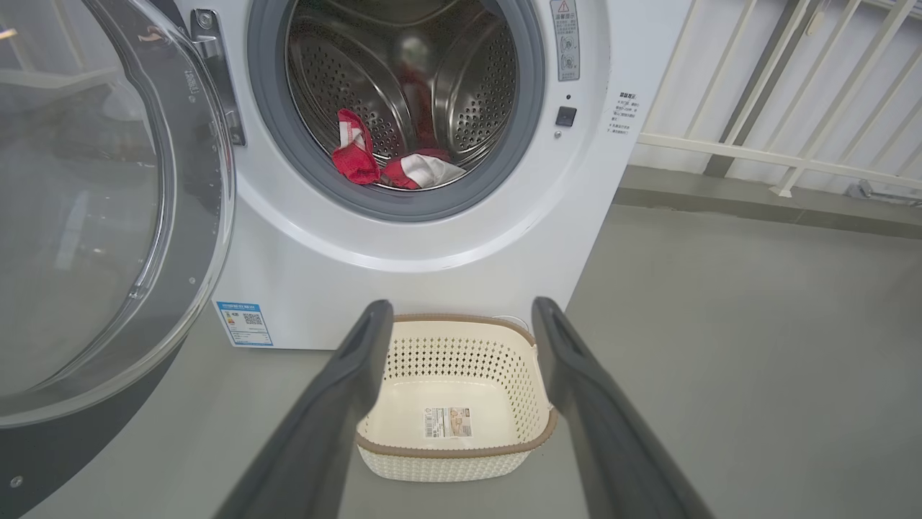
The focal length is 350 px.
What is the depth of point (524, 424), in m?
0.545
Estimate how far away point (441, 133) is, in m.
0.743
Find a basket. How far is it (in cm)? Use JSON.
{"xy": [456, 424], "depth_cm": 57.5}
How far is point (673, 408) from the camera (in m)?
0.640
